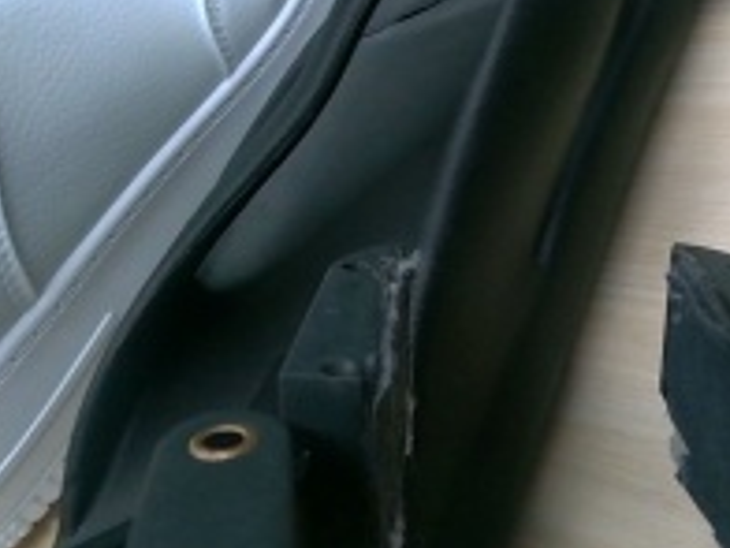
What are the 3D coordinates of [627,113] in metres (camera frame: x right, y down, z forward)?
(0.056, -0.034, 0.165)

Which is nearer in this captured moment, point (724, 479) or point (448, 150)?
point (724, 479)

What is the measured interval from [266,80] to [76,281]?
7.9cm

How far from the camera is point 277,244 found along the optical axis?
19.7cm

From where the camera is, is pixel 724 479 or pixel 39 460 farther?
pixel 39 460

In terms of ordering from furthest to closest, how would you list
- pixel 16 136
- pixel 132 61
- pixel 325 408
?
pixel 132 61 → pixel 16 136 → pixel 325 408

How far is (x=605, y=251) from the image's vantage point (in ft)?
0.554

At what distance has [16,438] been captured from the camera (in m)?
0.202

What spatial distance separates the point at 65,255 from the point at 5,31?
0.053 meters

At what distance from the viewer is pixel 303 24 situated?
9.80 inches

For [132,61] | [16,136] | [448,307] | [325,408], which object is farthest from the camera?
[132,61]

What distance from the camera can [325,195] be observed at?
0.199 m

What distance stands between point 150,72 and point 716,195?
5.75 inches

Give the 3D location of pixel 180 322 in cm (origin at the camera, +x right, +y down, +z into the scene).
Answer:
(-4.1, 1.1, 19.1)

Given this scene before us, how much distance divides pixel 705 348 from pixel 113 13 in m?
0.183

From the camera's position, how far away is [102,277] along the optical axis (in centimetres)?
21.4

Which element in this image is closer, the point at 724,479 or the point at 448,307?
the point at 724,479

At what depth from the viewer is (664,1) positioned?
17.7cm

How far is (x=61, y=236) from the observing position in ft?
0.672

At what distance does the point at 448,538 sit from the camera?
131mm

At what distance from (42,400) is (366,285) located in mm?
141

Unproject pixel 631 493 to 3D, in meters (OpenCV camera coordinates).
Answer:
(0.047, 0.039, 0.138)
